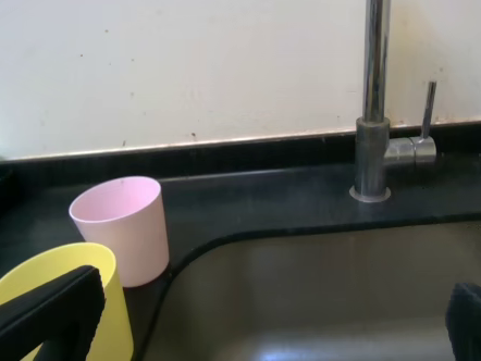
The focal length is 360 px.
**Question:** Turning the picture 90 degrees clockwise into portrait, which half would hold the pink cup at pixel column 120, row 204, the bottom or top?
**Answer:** top

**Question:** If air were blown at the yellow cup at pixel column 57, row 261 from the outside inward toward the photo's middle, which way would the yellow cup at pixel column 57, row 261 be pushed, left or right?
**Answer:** right

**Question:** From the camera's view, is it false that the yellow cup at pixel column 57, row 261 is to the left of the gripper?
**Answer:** no

